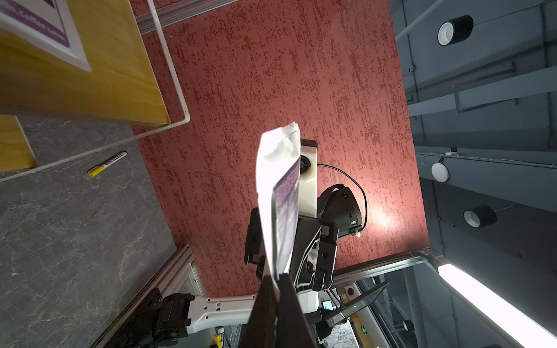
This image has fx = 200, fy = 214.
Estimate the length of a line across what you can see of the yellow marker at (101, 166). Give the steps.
Real span ≈ 12.4 cm
Opposite edges: (88, 175), (126, 152)
Span in pixels = √((126 − 88)² + (175 − 152)²) = 44 px
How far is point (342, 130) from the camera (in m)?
0.710
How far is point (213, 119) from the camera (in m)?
0.705
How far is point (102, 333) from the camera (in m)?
0.410
